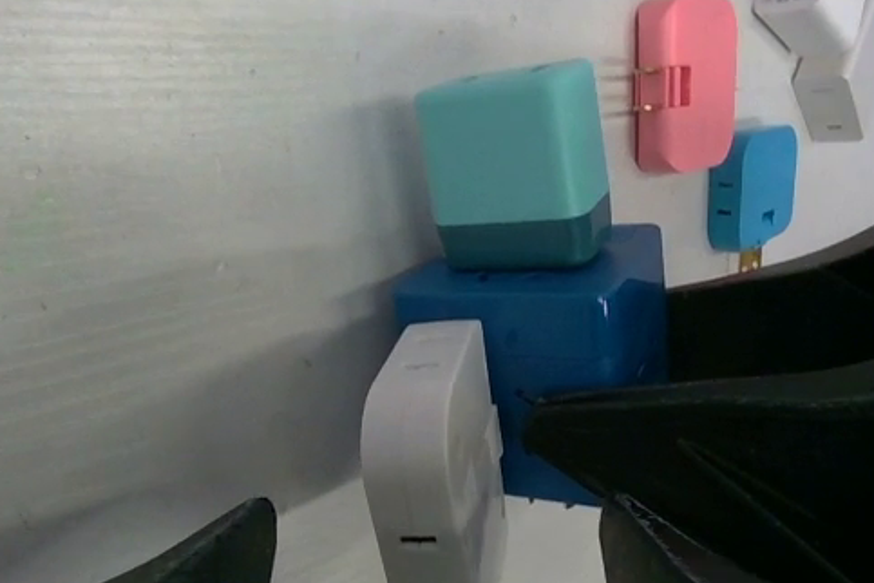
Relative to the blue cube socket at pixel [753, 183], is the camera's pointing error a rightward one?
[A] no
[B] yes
A
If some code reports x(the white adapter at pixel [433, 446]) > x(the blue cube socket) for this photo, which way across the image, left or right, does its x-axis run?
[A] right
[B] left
B
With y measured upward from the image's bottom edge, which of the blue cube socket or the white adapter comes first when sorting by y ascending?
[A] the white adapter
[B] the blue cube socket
A
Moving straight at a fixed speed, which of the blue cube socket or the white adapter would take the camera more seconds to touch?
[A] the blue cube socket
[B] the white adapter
A
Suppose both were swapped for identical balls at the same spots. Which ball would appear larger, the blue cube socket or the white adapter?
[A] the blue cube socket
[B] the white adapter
B
